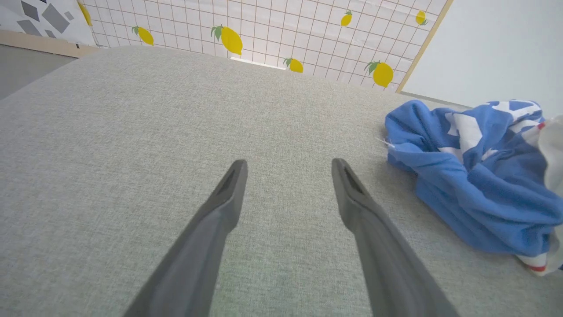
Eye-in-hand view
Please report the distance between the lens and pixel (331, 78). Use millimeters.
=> ~844 mm
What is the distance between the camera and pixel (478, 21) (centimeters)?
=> ~80.3 cm
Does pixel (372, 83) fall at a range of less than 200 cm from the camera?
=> yep
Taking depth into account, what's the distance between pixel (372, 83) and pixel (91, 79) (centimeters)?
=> ~84.7 cm
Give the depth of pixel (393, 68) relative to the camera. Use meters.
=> ~0.793 m
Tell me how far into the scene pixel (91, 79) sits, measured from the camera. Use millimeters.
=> ~246 mm
